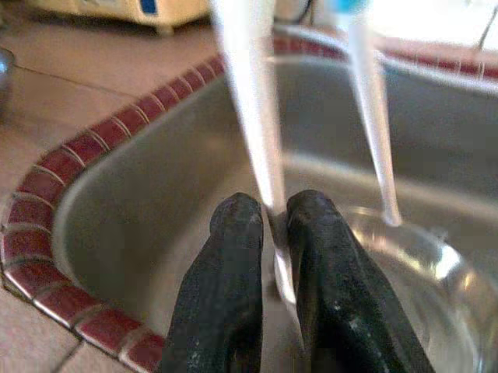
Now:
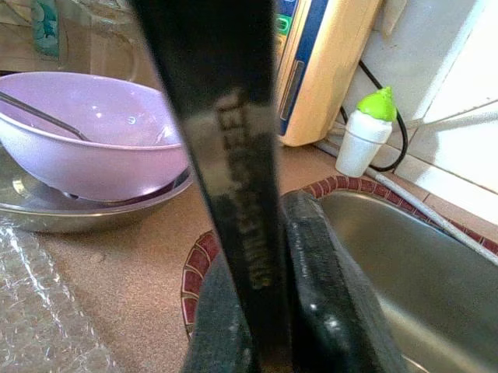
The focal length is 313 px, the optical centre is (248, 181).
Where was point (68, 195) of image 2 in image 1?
out of view
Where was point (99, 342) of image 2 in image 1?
out of view
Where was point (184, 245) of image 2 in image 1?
[17, 173]
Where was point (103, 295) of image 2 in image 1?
out of view
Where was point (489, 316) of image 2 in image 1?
[436, 140]
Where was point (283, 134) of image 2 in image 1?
[153, 10]
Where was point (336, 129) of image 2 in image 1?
out of view
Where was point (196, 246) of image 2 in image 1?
[35, 170]
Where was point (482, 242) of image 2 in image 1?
[415, 63]
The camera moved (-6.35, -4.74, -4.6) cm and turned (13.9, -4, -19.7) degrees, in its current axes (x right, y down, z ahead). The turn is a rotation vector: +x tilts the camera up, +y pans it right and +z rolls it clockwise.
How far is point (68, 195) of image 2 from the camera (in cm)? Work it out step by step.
Match in image 1: out of view, so can't triangulate
Depth by eye ~ 21.2 cm
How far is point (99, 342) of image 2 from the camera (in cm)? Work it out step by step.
Match in image 1: out of view, so can't triangulate
Depth by eye ~ 14.4 cm
